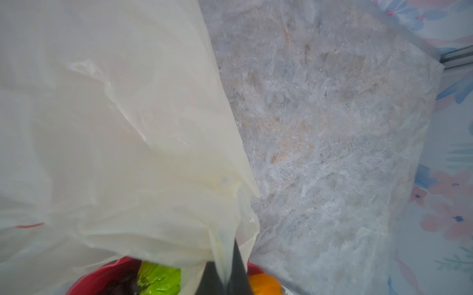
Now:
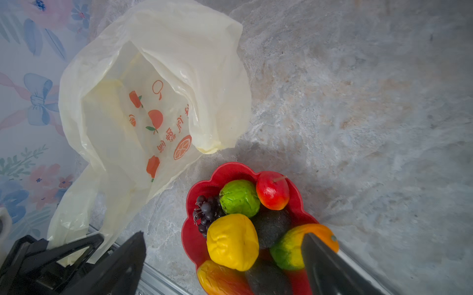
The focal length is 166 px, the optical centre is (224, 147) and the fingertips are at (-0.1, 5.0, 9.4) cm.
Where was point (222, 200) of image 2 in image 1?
[149, 292]
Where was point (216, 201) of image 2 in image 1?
[125, 284]
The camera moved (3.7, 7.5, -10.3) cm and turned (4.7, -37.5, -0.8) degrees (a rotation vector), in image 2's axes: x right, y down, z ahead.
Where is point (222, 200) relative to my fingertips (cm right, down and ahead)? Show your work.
Same point in image 1: (149, 292)
Lens distortion: small
Corrected for the turn = (149, 292) rotated by (-4.7, 37.5, 0.8) degrees = (260, 305)
Parallax in y = 305 - 200 = 105 px
Pixels from centre = 305 - 147 = 158 px
Depth = (focal length · move down - pixels from centre · move ahead) / parallax = (166 · 7.5 - 158 · (-10.3)) / 105 = (1245 - (-1627.4)) / 105 = 2872.4 / 105 = 27.4 cm
Right of the camera ≈ -0.2 cm
Down from the camera ≈ 8.1 cm
From the fingertips = (right, down, depth) - fingertips = (-0.2, 8.1, 27.4) - (-0.1, 5.0, 9.4) = (-0.1, 3.1, 18.0) cm
Is that point where the fingertips would close? no
